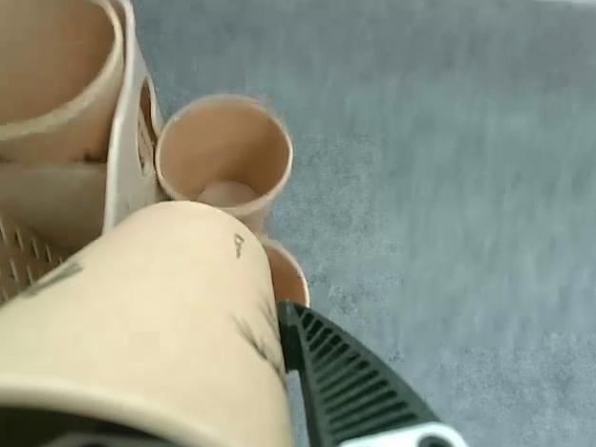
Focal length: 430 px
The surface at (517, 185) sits 352 mm from the camera.
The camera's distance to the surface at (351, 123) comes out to 359 mm.
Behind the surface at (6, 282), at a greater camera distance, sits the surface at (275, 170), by 65 mm.
